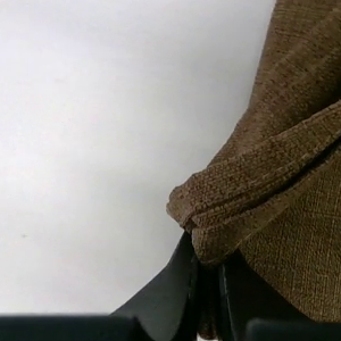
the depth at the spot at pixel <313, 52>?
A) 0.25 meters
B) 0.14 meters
B)
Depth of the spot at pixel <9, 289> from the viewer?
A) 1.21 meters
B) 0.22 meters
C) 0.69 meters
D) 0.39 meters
B)
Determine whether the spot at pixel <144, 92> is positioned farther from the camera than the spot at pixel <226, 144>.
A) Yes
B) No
A)
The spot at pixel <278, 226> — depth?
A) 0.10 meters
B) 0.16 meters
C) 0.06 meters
B)
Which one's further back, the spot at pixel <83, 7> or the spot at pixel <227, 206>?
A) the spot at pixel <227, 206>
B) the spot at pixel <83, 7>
B)
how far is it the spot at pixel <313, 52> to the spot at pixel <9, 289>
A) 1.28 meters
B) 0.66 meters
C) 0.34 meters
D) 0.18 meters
D)
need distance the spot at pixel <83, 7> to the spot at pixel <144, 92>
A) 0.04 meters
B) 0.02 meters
A)
